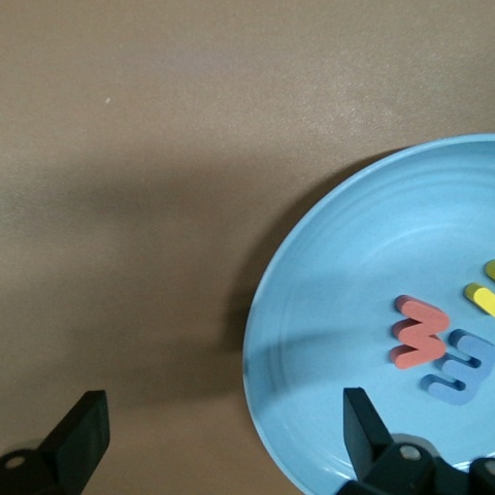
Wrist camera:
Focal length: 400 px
**How far does the sky blue plate located at (414, 226) sit from the gripper fingertips? Reply in plain English.**
Roughly 11.2 centimeters.

